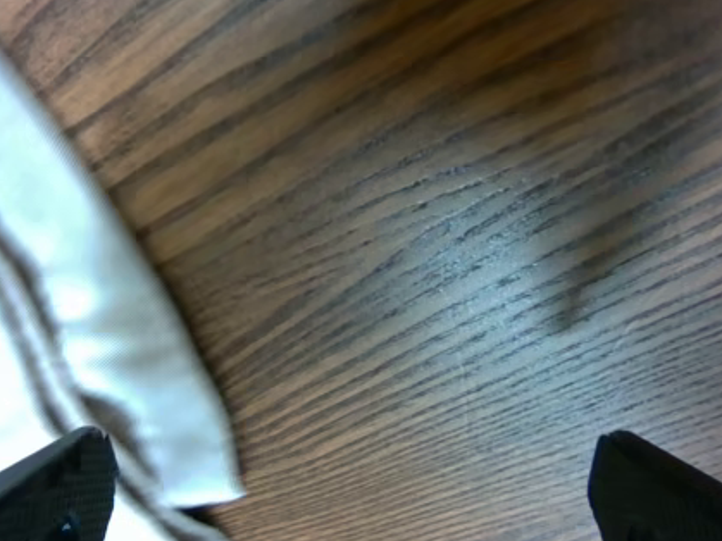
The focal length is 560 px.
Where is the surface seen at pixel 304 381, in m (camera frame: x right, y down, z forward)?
(-0.013, 0.025, 0.128)

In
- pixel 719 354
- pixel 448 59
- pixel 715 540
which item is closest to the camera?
pixel 715 540

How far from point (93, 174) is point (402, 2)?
0.211 feet

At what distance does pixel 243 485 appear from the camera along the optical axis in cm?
15.1

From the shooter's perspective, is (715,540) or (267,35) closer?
(715,540)

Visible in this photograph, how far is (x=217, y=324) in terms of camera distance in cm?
12.1

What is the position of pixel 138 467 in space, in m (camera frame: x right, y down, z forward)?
(-0.060, 0.054, 0.152)

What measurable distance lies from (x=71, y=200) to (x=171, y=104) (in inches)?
1.22

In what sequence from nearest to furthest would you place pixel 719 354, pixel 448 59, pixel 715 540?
pixel 715 540 < pixel 448 59 < pixel 719 354

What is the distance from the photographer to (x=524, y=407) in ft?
0.410

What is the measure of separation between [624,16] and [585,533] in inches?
4.98

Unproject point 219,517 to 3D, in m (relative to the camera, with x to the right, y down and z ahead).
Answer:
(-0.041, 0.071, 0.161)

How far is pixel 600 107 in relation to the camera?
0.289ft

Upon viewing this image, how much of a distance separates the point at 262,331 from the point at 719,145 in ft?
0.299

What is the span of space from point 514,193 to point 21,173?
9.2 centimetres

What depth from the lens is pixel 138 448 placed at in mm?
147

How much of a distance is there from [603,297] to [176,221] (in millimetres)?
83

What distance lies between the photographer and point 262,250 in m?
0.109

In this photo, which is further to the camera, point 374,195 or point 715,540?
point 374,195

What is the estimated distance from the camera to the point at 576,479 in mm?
137

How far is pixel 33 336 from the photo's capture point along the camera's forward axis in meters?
0.128

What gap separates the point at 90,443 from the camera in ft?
0.287

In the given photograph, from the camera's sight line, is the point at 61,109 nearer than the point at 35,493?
No
